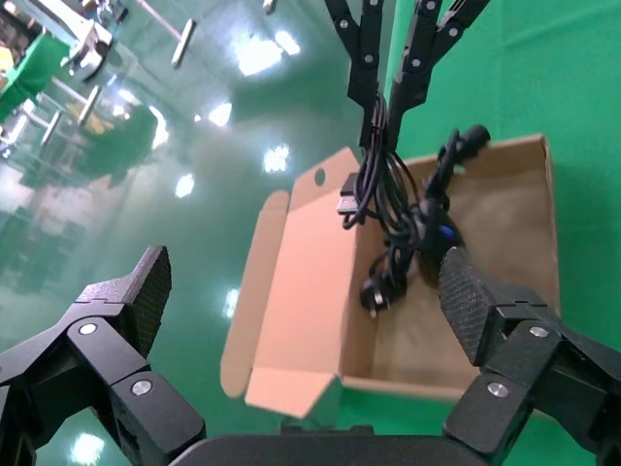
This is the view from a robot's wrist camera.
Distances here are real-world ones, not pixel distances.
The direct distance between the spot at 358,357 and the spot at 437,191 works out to 7.0 inches.
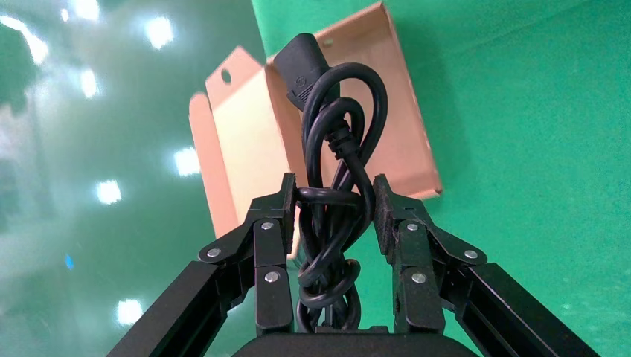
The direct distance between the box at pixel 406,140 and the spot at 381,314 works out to 9.5 inches.
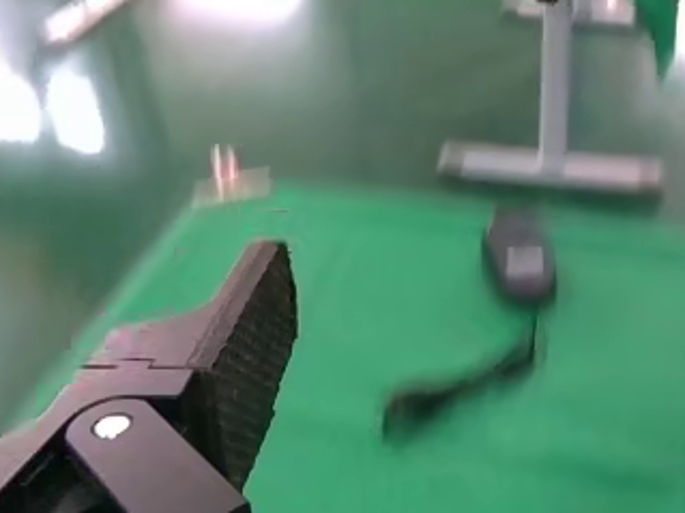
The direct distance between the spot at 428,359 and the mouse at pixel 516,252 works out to 5.0 inches.
